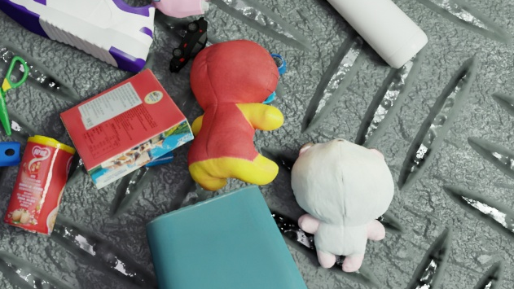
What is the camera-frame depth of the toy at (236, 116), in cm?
101.7
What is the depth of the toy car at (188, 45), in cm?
108.5
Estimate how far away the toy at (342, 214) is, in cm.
102.1
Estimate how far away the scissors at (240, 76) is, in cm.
110.3
